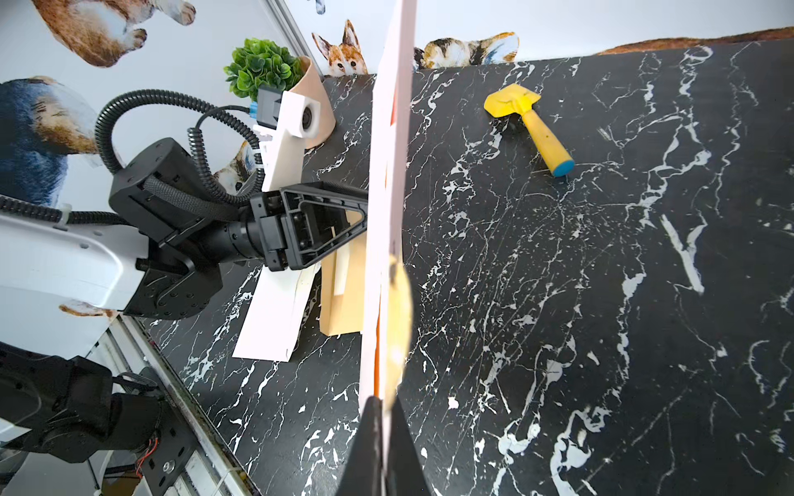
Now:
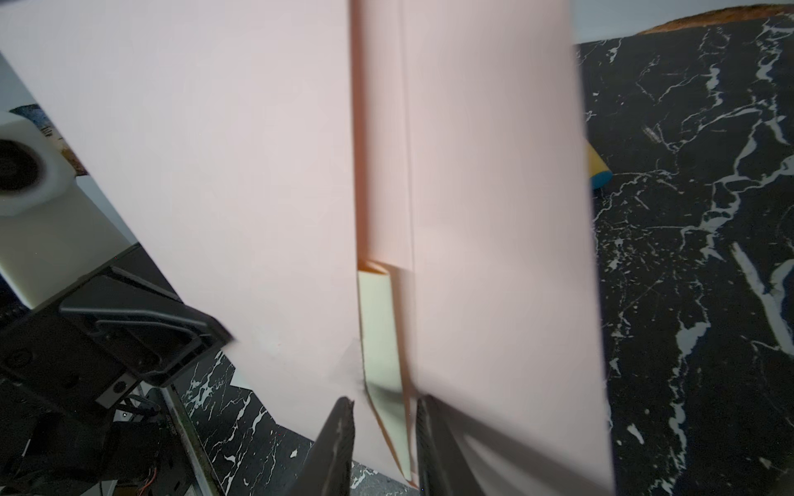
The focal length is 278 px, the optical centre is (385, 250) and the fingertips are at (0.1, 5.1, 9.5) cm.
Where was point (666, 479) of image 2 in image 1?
[615, 387]
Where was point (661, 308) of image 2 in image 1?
[611, 264]
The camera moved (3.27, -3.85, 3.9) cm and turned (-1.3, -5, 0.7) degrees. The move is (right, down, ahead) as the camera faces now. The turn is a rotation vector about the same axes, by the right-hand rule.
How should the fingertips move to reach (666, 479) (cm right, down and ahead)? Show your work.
Match in image 1: (615, 387)
Lens distortion: small
With the camera's turn undone = (615, 387) rotated by (1.3, 5, -0.7) degrees = (658, 387)
Disparity in y = 387 − 479 = -92 px
Pixels from centre = 387 − 250 = 137 px
Depth = (focal length × move down − pixels from centre × move ahead) ÷ disparity = (278 × (-3.85) − 137 × 3.9) ÷ (-92) = (-1070.3 − 534.3) ÷ (-92) = -1604.6 ÷ (-92) = 17.4 cm
Right of the camera ≈ 17.7 cm
Down from the camera ≈ 13.3 cm
Offset = (right, down, depth) − fingertips = (17.7, 13.3, 17.4) − (0.1, 5.1, 9.5) = (17.6, 8.2, 7.9) cm
Between the fingers? no
